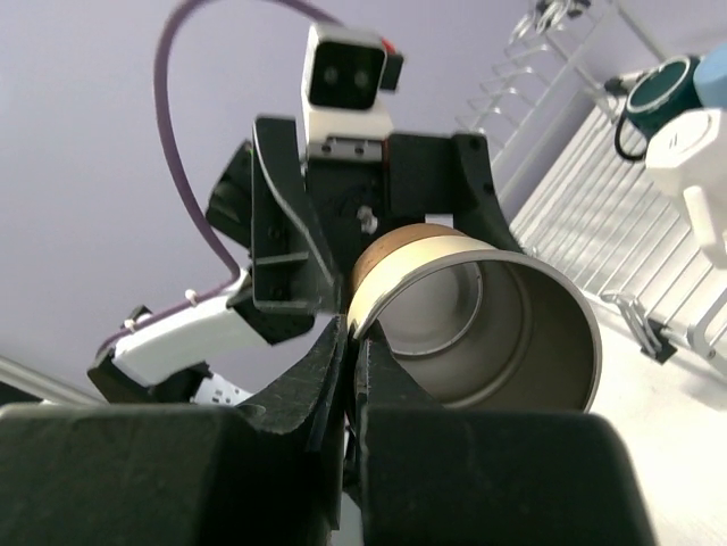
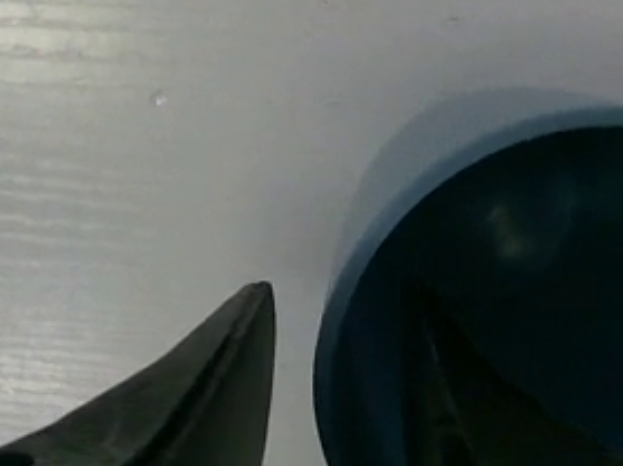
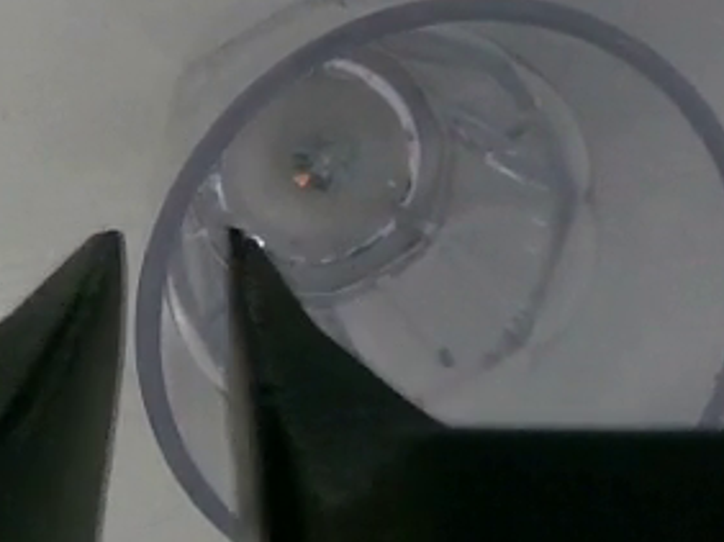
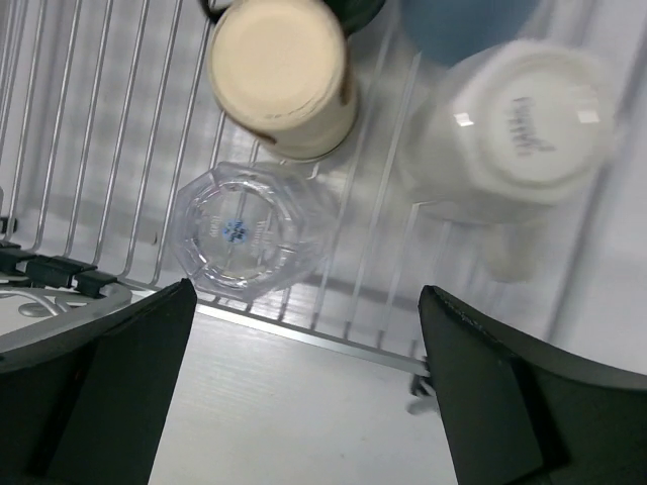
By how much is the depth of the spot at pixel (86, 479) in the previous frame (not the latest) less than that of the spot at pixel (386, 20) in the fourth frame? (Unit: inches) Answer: 6.9 inches.
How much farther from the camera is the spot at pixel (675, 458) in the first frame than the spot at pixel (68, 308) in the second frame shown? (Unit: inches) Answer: 6.6 inches.
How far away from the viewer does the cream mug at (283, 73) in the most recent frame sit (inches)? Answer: ~6.9 inches.
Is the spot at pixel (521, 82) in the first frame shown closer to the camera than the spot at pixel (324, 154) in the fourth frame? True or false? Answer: False.
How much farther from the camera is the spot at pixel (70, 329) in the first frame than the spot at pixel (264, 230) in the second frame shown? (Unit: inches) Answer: 20.6 inches.
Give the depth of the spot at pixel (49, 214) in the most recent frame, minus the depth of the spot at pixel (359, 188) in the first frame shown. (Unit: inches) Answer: 2.7 inches.
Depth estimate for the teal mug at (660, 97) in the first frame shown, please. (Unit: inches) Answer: ~18.3 inches.
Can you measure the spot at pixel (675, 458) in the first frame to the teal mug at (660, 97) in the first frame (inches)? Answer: ~14.1 inches.
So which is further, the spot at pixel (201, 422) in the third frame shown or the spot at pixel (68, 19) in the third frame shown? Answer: The spot at pixel (201, 422) in the third frame shown.
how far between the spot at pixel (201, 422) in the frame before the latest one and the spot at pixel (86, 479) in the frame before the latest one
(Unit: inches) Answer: ~4.3 inches.
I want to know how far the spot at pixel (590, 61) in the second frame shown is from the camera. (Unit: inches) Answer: ~8.6 inches.
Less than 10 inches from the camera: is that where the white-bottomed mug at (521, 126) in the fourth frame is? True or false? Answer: True.
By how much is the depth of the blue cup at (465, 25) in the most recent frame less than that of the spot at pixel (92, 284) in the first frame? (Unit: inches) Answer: 21.0 inches.
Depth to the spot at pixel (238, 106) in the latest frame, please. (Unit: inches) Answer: ~7.1 inches.
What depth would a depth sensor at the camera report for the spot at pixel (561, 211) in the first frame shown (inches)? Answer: ~28.7 inches.
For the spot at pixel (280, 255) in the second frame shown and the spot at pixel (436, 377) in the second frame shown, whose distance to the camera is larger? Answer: The spot at pixel (280, 255) in the second frame shown.
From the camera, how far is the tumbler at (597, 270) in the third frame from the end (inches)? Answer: ~7.5 inches.
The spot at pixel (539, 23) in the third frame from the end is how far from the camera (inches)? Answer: ~8.5 inches.
